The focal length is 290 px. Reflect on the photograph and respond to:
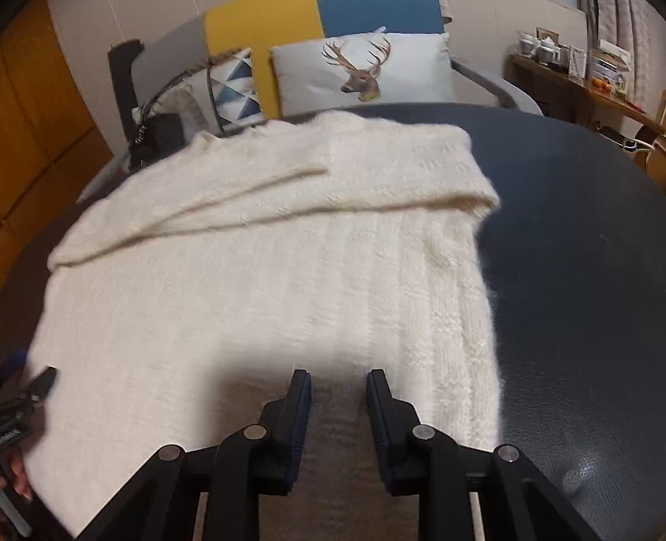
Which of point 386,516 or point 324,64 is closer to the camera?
point 386,516

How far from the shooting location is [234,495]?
4.7 cm

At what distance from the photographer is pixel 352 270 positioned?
0.570 feet

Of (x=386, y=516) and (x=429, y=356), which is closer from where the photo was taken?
(x=386, y=516)

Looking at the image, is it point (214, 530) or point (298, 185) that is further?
point (298, 185)

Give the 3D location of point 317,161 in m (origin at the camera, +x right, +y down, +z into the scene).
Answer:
(-0.012, -0.089, 0.223)

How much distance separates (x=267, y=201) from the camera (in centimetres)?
21.8

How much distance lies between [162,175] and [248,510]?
0.35 m

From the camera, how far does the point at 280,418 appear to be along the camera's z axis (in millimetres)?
80

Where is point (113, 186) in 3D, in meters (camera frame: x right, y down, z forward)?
(-0.444, -0.186, 0.439)

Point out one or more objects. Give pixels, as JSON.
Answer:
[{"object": "side table", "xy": [571, 86]}, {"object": "bench", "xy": [598, 265]}]

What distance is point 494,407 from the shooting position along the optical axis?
0.11 metres

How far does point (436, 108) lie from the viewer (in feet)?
1.11

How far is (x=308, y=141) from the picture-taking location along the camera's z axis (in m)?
0.25

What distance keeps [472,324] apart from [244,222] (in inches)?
7.08

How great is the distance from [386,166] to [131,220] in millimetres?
242

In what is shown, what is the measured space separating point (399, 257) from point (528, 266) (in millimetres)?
87

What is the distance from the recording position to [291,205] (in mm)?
214
